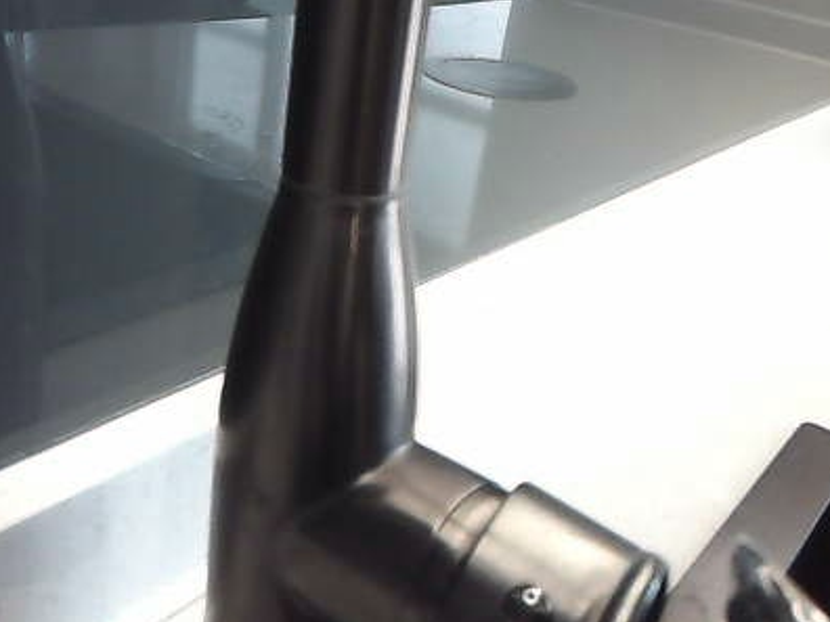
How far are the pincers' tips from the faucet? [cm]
8.8 cm
